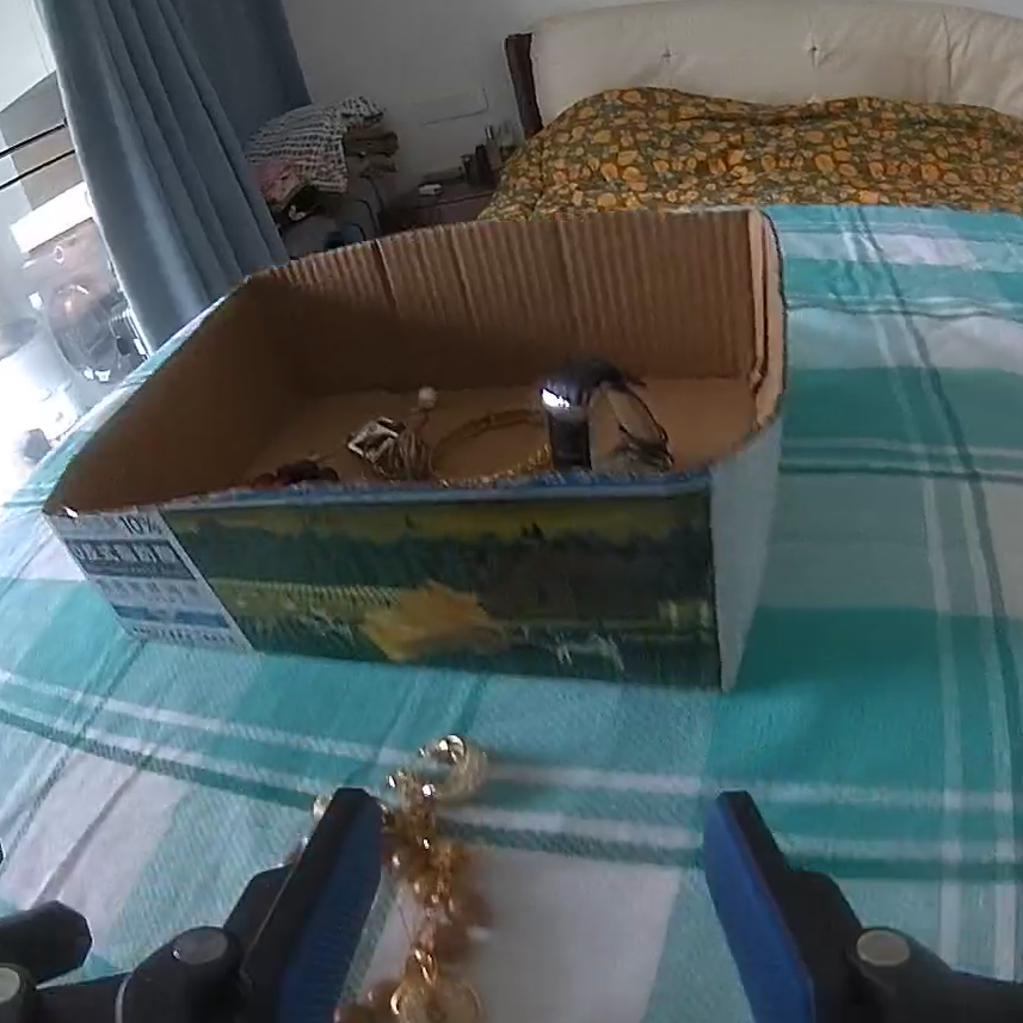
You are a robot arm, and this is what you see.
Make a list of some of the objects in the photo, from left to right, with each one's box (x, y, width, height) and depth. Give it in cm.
1. cardboard box: [45, 210, 739, 476]; 22.0 cm
2. brown nightstand: [382, 181, 112, 53]; 214.2 cm
3. black wristwatch: [540, 358, 131, 116]; 24.0 cm

